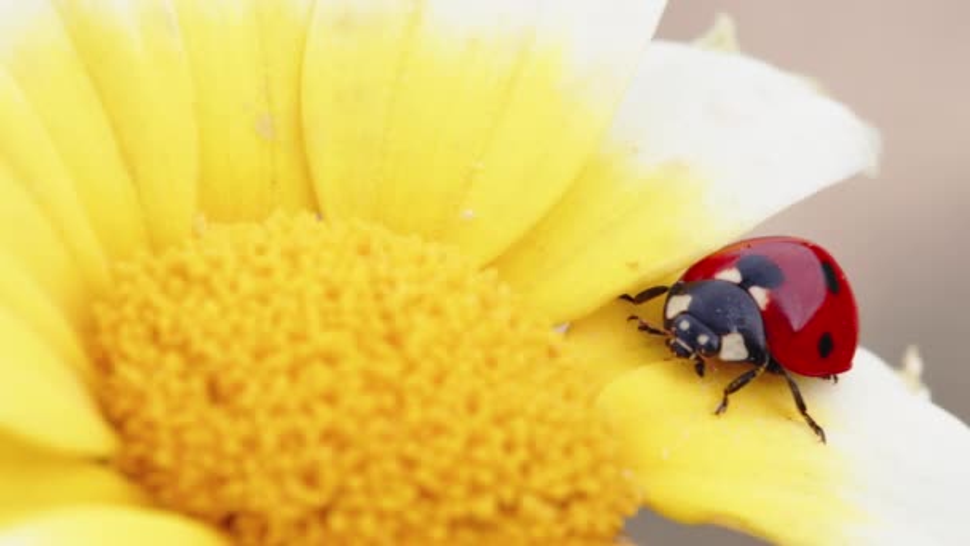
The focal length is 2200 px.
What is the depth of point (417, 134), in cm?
6.3
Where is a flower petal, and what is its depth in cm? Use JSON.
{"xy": [685, 174], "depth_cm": 6.4}
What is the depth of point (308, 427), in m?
0.053
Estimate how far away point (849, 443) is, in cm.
6.1
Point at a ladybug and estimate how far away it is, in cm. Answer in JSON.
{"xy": [761, 313], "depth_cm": 6.2}
